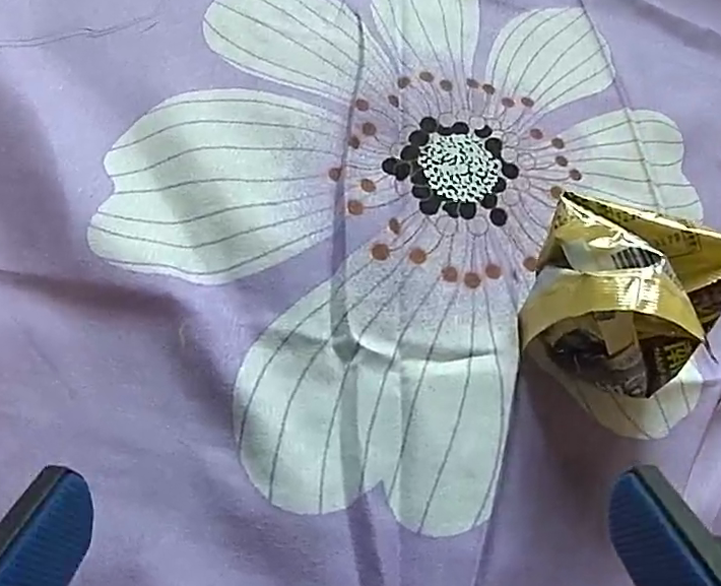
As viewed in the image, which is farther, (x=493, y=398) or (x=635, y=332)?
(x=493, y=398)

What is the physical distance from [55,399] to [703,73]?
358 millimetres

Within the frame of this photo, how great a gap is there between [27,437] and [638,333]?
0.559 ft

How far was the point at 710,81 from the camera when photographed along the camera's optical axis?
307 mm

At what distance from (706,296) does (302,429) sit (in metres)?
0.124

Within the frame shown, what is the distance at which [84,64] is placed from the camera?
0.206 meters

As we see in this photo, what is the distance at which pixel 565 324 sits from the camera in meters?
0.179

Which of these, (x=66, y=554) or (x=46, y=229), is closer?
(x=66, y=554)

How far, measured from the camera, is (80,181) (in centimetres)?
18.4

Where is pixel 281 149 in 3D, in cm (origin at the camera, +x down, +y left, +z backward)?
(-5.0, 2.7, -21.1)

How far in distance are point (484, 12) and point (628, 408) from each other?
7.72 inches

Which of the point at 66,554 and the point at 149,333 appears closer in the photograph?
the point at 66,554

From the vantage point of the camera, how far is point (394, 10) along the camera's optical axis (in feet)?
0.858

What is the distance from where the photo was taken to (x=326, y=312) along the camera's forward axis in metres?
0.186

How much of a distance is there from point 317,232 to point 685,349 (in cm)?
12.3

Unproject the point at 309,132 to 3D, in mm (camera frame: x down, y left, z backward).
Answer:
(-57, 18, -218)

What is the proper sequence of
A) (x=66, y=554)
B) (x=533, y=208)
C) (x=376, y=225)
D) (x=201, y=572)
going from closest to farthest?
(x=66, y=554) → (x=201, y=572) → (x=376, y=225) → (x=533, y=208)

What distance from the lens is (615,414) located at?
0.633ft

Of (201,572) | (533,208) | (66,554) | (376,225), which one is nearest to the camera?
(66,554)

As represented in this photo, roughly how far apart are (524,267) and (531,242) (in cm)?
1.2

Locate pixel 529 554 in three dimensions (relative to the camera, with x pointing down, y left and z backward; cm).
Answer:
(7.6, -4.9, -16.5)

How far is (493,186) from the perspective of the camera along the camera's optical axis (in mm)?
228

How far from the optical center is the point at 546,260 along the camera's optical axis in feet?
0.628
